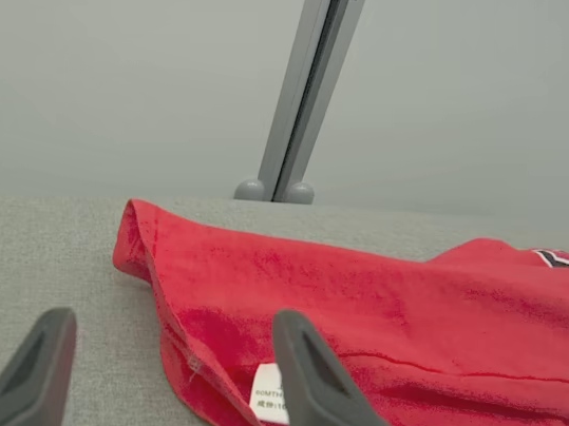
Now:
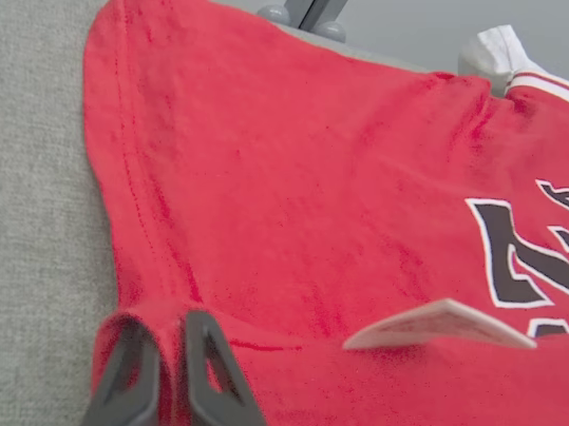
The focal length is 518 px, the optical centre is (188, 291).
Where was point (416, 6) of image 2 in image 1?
[363, 159]
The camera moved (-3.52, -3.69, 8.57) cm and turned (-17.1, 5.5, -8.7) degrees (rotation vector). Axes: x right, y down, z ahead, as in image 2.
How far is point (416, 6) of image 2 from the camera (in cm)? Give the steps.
In image 1: (363, 159)
Lens distortion: too large to triangulate
Estimated depth ≈ 54.6 cm
